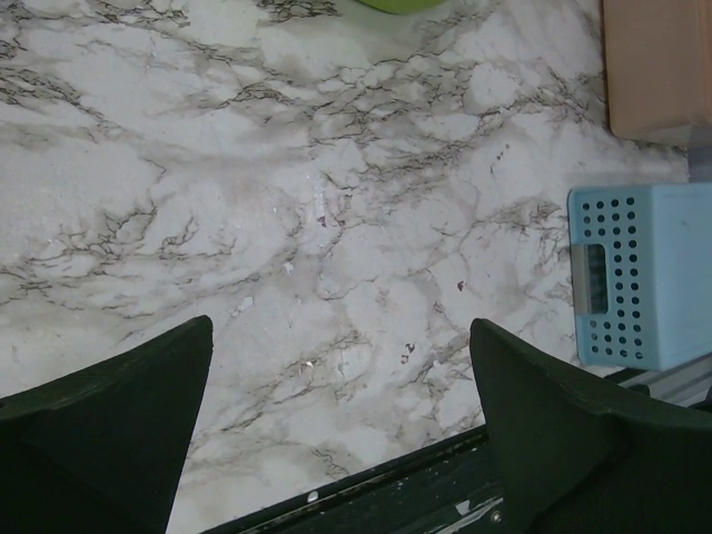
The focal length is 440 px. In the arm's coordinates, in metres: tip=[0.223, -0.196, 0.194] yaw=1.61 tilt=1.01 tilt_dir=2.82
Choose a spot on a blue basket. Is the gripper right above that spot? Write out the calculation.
Blue basket: pixel (641, 238)
Where the gripper would land: (222, 309)
Error right in the image ≈ 0.397 m
Error up in the image ≈ 0.063 m
Image right, in the arm's axes = (cos(yaw), sin(yaw)) = (cos(1.61), sin(1.61)) = (-0.039, 0.999)
Image up, in the arm's axes = (-sin(yaw), cos(yaw)) = (-0.999, -0.039)
Move = error right * image right + error up * image up = 0.397 * (-0.039, 0.999) + 0.063 * (-0.999, -0.039) = (-0.078, 0.394) m
New position = tip + move = (0.223, -0.196) + (-0.078, 0.394) = (0.145, 0.198) m
Distance to move = sqrt((-0.078)^2 + 0.394^2) = 0.402 m
Lined up (within 0.02 m)? 0.402 >= 0.02, so no
